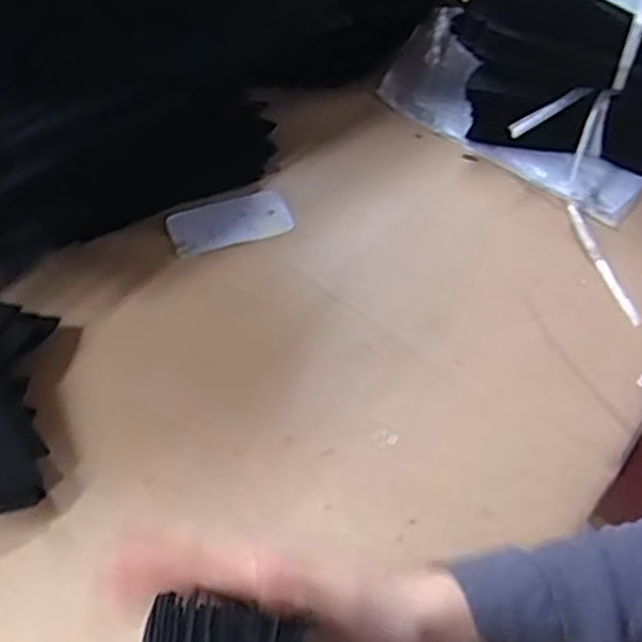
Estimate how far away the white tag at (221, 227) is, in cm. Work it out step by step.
Edges: (168, 238), (289, 209)
Actual span ≈ 10.9 cm
Apparent span = √((289 - 168)² + (238 - 209)²) = 124 px
Focal length ≈ 760 px
Distance from the camera = focal length × actual span / apparent span = 760 × 10.9 / 124 = 66.8 cm
